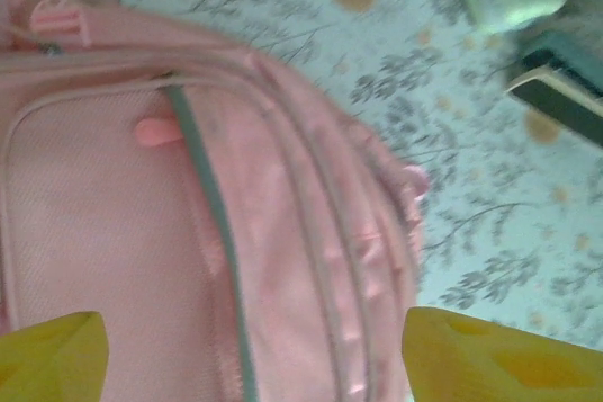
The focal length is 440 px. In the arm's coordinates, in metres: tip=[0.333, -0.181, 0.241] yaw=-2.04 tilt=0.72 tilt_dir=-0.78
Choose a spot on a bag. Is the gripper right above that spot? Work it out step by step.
Bag: pixel (101, 157)
Where the gripper would land: (187, 296)
Error right in the picture ~ -0.044 m
Error up in the picture ~ 0.067 m
Picture right, in the arm's axes = (cos(yaw), sin(yaw)) = (cos(-2.04), sin(-2.04)) = (-0.452, -0.892)
Picture up, in the arm's axes = (-sin(yaw), cos(yaw)) = (0.892, -0.452)
Move = error right * picture right + error up * picture up = -0.044 * (-0.452, -0.892) + 0.067 * (0.892, -0.452) = (0.080, 0.009) m
New position = tip + move = (0.333, -0.181) + (0.080, 0.009) = (0.413, -0.172) m
Distance to move = sqrt(0.080**2 + 0.009**2) = 0.081 m
Lined up (within 0.02 m)? 0.081 >= 0.02, so no
